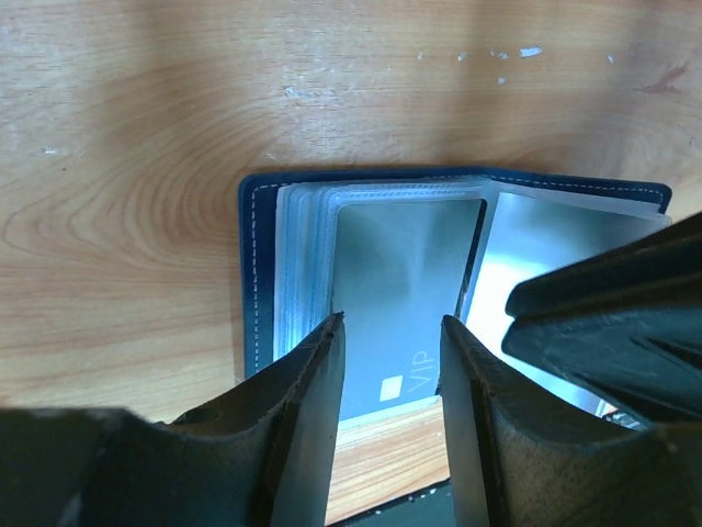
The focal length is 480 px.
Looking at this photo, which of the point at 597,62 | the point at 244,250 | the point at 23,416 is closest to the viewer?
the point at 23,416

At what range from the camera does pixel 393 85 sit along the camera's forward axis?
5.52 inches

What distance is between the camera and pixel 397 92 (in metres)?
0.142

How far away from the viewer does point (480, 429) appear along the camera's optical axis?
7.7cm

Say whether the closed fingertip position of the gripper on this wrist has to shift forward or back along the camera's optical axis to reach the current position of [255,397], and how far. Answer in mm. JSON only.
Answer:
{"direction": "back", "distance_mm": 64}

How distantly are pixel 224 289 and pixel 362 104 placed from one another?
0.070 metres

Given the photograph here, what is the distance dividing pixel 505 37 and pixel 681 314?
0.320ft

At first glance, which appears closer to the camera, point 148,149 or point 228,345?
point 148,149

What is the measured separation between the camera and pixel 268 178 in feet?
0.453

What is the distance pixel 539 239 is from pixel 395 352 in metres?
0.068

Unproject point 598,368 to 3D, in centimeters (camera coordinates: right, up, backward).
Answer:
(7.1, -3.0, -12.9)

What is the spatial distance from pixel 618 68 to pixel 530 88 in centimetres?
4.1

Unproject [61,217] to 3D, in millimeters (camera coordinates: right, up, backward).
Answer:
(-72, 11, -126)

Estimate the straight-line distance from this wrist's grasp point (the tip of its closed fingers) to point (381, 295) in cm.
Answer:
1.3

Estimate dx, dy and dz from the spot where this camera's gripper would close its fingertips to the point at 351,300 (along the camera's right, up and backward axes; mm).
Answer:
(-12, 7, -7)

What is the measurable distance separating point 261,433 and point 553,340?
0.312 feet

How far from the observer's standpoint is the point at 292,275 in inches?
5.76

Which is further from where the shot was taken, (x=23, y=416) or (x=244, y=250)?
(x=244, y=250)

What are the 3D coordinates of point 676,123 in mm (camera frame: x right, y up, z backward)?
(141, 61, -192)

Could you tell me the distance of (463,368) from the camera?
99mm

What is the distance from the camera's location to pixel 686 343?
112 millimetres

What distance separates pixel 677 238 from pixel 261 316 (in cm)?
12.4

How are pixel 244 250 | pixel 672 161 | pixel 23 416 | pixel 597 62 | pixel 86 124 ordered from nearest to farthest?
pixel 23 416 → pixel 86 124 → pixel 244 250 → pixel 597 62 → pixel 672 161

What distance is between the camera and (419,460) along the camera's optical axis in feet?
0.763

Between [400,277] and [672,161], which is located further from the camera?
[672,161]

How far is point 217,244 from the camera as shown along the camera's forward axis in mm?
143

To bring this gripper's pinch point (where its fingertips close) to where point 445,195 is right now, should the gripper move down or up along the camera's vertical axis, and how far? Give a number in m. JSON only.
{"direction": "up", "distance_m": 0.041}
